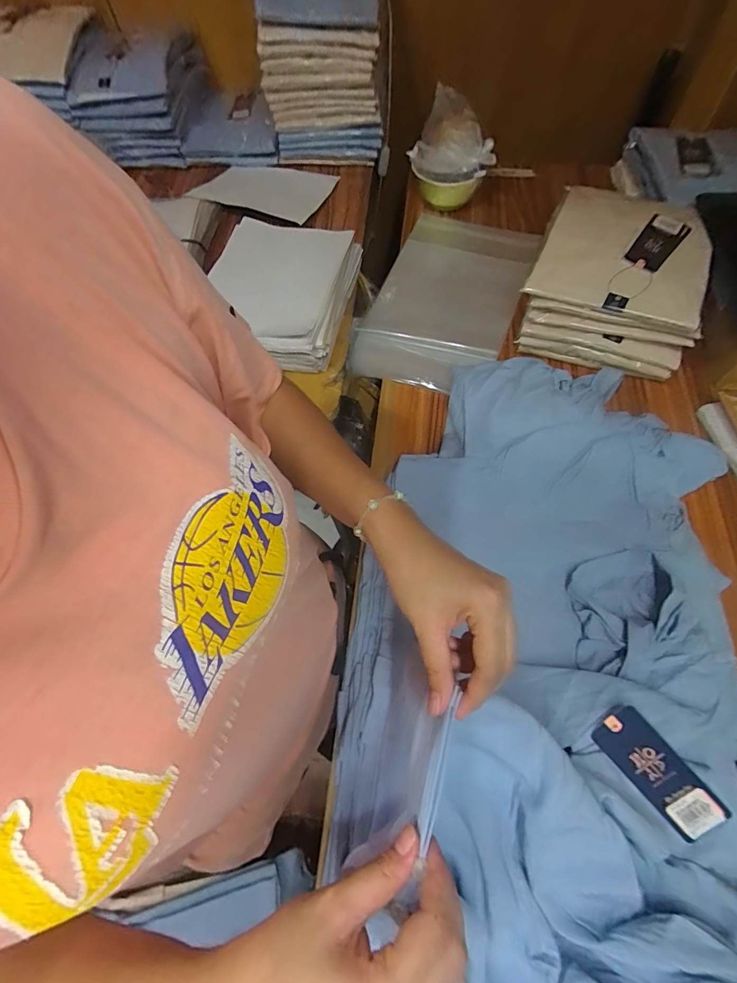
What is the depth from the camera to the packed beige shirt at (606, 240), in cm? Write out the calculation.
Edges: (543, 241), (708, 275)
Real size across the line of sight ≈ 23.2 cm
Size in pixels = √((708 - 543)² + (275 - 241)²) = 168 px
Focal length ≈ 410 px
Distance from the camera = focal length × real size / size in pixels = 410 × 23.2 / 168 = 56.6 cm
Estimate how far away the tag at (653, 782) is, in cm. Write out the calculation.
Edges: (605, 715), (713, 830)
Real size across the line of sight ≈ 13.4 cm
Size in pixels = √((713 - 605)² + (830 - 715)²) = 158 px
Distance from the camera = focal length × real size / size in pixels = 410 × 13.4 / 158 = 34.8 cm
